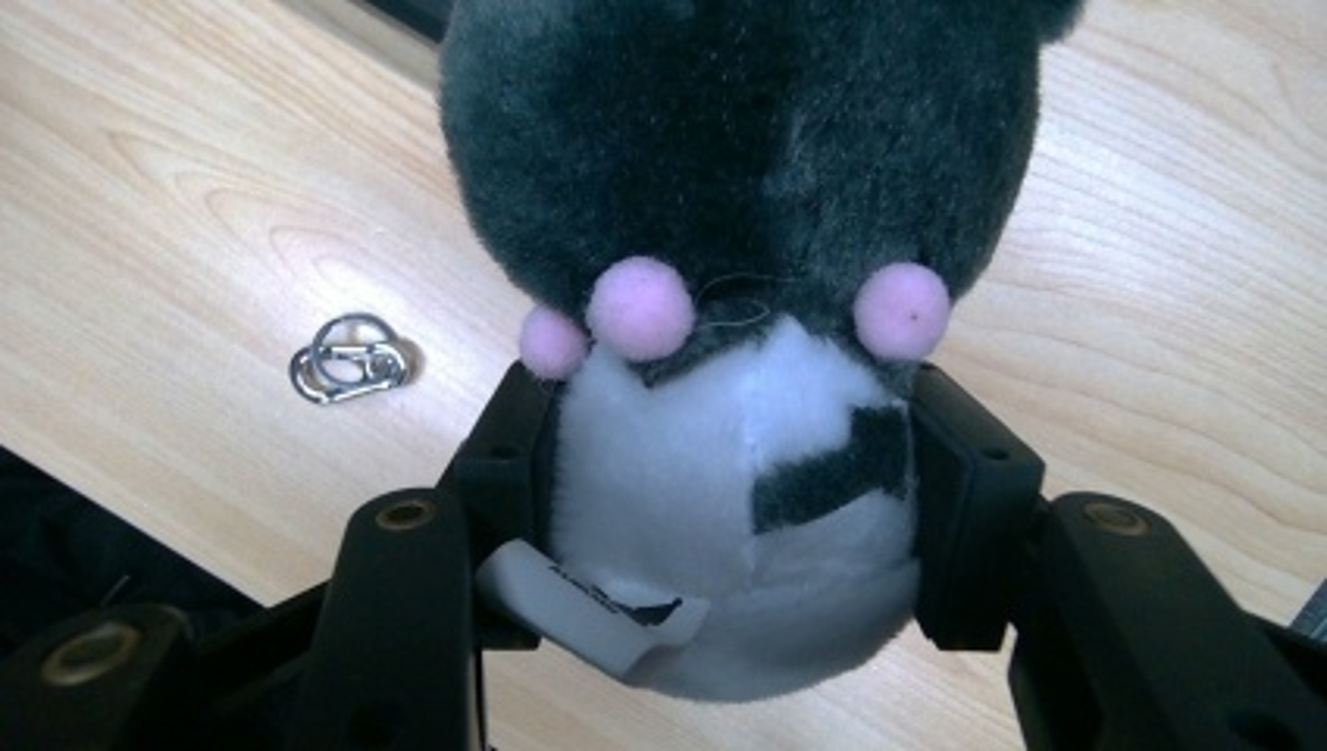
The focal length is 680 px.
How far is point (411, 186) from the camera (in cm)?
25.8
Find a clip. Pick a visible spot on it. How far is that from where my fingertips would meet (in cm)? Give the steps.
Where the fingertips would meet: at (716, 415), depth ≈ 11.2 cm
Clip: at (380, 361), depth ≈ 26.2 cm
Ahead = object depth - fingertip depth = 26.2 - 11.2 = 15.0 cm
Right of the fingertips ≈ -11.8 cm
Down from the fingertips ≈ -1.2 cm
Straight-line distance = √(ahead² + right² + down²) = √(15.0² + (-11.8)² + (-1.2)²) = 19.1 cm
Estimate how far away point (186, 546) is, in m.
0.281
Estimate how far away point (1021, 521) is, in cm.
7.5
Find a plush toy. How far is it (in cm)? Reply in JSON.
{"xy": [740, 164], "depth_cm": 6.9}
